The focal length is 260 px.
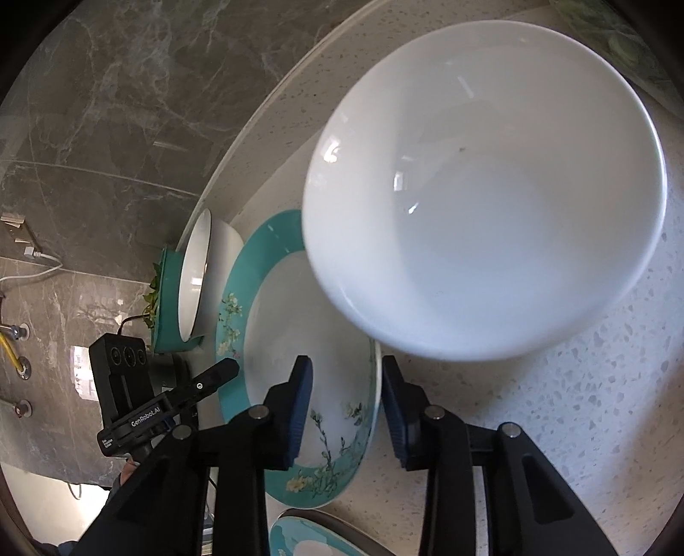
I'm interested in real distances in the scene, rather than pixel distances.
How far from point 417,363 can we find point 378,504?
0.300 ft

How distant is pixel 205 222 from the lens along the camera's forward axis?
28.1cm

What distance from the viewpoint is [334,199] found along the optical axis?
0.09 metres

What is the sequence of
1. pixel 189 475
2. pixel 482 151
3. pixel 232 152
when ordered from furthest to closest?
pixel 232 152, pixel 482 151, pixel 189 475

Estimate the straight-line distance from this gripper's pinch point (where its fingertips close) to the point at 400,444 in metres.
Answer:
0.06

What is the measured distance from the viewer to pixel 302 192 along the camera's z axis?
21.5cm

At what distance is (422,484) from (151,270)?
0.66 m

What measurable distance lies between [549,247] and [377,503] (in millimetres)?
158

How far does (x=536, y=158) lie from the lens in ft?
0.26

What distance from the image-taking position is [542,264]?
3.17 inches

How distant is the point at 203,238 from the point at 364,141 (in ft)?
0.92

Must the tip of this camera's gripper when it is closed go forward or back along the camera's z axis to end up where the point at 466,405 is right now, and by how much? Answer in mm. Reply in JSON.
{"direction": "back", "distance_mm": 32}

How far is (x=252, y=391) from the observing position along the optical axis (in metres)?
0.22

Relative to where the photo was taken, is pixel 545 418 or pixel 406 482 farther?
pixel 406 482

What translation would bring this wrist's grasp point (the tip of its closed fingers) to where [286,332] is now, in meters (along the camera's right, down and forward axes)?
(-0.043, -0.009, 0.064)

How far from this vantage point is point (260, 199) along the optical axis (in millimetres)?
284

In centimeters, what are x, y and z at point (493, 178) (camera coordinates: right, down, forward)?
(6.8, -5.3, 9.6)

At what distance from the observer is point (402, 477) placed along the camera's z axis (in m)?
0.11

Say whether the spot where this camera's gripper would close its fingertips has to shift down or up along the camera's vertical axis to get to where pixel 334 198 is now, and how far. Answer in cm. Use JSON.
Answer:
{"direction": "up", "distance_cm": 7.3}

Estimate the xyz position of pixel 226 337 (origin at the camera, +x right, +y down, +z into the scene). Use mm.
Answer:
(-113, 40, 235)

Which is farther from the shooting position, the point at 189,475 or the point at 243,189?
the point at 243,189

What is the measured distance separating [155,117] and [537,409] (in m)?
0.35

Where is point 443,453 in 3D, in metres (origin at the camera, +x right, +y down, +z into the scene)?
(0.027, 0.041, 0.056)

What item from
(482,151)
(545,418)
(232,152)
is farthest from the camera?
(232,152)

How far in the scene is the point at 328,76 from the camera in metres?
0.16

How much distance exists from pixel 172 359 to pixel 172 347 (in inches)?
4.29

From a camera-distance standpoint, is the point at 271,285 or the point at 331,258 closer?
the point at 331,258
